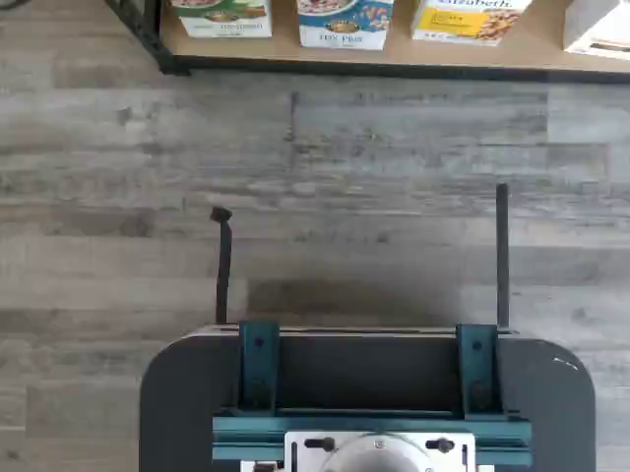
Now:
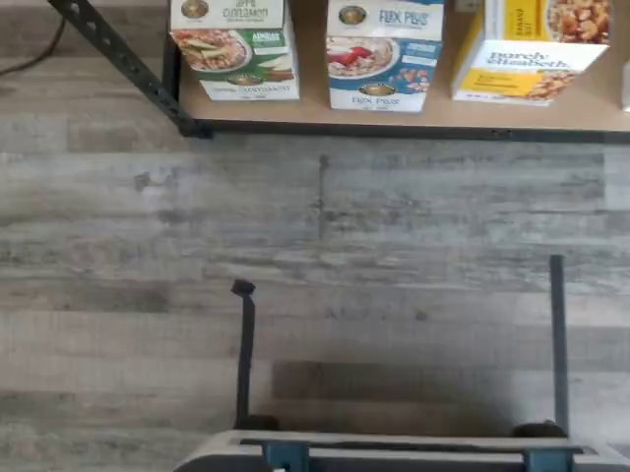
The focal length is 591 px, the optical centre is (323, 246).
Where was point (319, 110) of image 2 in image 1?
[290, 47]
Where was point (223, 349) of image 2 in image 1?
[203, 270]
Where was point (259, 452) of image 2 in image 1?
[237, 334]
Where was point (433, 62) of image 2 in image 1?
[391, 1]
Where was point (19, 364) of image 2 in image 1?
[13, 284]
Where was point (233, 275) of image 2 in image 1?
[212, 203]
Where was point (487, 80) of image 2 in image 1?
[442, 19]
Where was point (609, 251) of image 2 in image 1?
[549, 180]
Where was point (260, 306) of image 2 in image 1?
[236, 231]
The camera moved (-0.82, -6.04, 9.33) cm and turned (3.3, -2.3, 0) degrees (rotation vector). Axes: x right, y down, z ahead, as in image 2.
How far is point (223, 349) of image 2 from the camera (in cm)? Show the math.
Same point in image 1: (203, 270)
Lens distortion: small
With the camera's turn undone = (203, 270) rotated by (-3.3, 2.3, 0) degrees = (227, 304)
Parallax in y = 304 − 349 = -45 px
Pixels from centre = 304 − 246 = 58 px
Depth = (focal length × move down − pixels from centre × move ahead) ÷ parallax = (591 × (-6.04) − 58 × 9.33) ÷ (-45) = (-3569.64 − 541.14) ÷ (-45) = -4110.78 ÷ (-45) = 91.4 cm
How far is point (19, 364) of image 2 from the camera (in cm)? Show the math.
Same point in image 1: (13, 284)
Lens distortion: small
With the camera's turn undone = (13, 284) rotated by (-3.3, 2.3, 0) degrees = (41, 317)
Parallax in y = 317 − 364 = -47 px
Pixels from centre = 317 − 246 = 71 px
Depth = (focal length × move down − pixels from centre × move ahead) ÷ parallax = (591 × (-6.04) − 71 × 9.33) ÷ (-47) = (-3569.64 − 662.43) ÷ (-47) = -4232.07 ÷ (-47) = 90.0 cm
